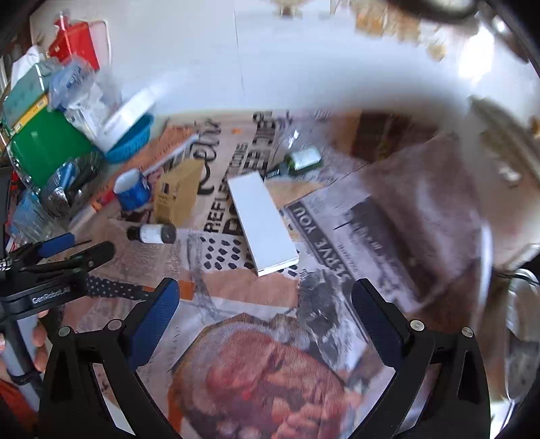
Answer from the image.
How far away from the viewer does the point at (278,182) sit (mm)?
308
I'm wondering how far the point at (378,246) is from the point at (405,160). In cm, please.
14.7
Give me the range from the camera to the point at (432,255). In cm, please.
19.1
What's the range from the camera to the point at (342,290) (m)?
0.211
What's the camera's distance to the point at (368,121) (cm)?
33.2
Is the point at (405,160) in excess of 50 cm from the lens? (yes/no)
No.
